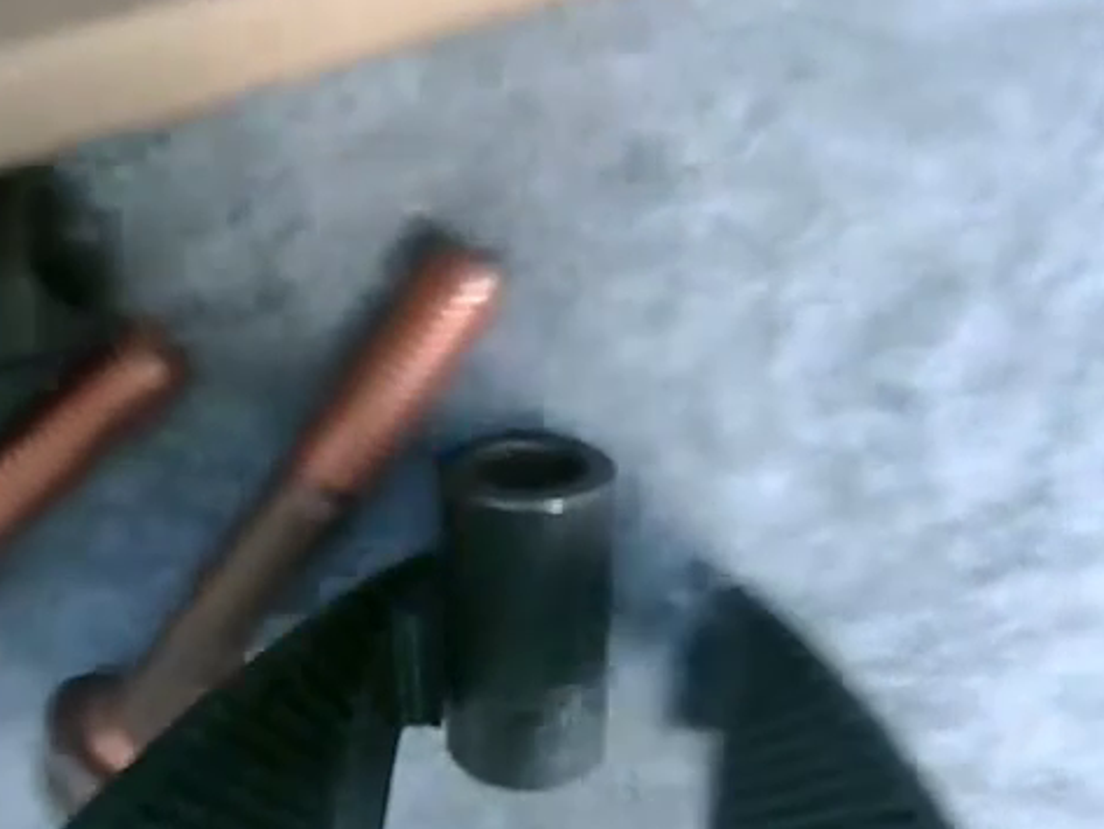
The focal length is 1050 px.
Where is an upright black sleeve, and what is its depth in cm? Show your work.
Position in the image: (523, 636)
Edge pixels: (521, 790), (529, 431)
Span in the image = √((529 − 521)² + (790 − 431)²) = 359 px
Actual span ≈ 3.7 cm
Distance = focal length × actual span ÷ span in the image = 1050 × 3.7 ÷ 359 = 10.8 cm
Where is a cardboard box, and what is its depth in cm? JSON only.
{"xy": [276, 5], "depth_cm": 4.6}
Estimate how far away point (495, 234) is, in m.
0.10
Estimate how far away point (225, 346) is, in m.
0.11
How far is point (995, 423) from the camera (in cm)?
10.9
